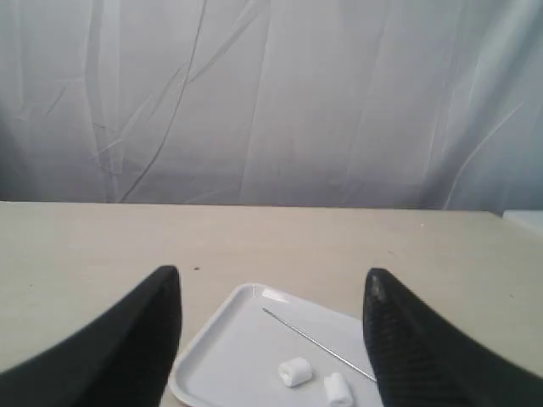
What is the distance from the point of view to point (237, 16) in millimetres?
713

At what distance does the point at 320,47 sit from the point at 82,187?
19.78 inches

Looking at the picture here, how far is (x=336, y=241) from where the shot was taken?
0.689 meters

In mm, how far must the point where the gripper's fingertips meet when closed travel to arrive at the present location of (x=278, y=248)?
509

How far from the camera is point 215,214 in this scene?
27.36 inches

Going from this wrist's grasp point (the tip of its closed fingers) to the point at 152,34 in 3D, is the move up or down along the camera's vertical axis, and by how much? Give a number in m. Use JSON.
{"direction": "up", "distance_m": 0.274}

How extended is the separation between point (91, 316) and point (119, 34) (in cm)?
44.9

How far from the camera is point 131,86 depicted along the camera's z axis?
701mm

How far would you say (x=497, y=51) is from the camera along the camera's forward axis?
3.115 ft

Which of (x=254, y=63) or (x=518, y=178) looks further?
(x=518, y=178)

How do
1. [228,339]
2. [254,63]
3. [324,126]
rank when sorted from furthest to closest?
[324,126]
[254,63]
[228,339]

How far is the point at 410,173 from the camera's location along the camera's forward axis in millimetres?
1007

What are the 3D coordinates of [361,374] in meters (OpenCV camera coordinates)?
(0.089, 0.184, 0.408)

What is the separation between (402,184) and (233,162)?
439mm

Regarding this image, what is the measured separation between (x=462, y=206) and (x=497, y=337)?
0.667 m

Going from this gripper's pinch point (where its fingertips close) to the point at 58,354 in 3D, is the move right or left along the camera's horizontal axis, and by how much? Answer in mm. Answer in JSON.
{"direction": "left", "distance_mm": 38}

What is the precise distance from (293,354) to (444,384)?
372 mm

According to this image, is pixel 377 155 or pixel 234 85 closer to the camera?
pixel 234 85

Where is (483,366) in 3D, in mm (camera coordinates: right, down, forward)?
(36, 31, 71)

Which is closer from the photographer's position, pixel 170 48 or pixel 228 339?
pixel 228 339

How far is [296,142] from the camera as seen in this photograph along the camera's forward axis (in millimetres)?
857

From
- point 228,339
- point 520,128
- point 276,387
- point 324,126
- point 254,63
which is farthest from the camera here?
point 520,128

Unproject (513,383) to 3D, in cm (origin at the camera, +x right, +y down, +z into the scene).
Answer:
(3.8, 3.1, 6.6)

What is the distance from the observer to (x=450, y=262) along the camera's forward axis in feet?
2.295

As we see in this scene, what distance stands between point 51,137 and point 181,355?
18.78 inches

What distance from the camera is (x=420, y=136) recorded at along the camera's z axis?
972mm

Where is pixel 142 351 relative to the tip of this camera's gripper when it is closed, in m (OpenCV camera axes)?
(-0.028, 0.003, -0.031)
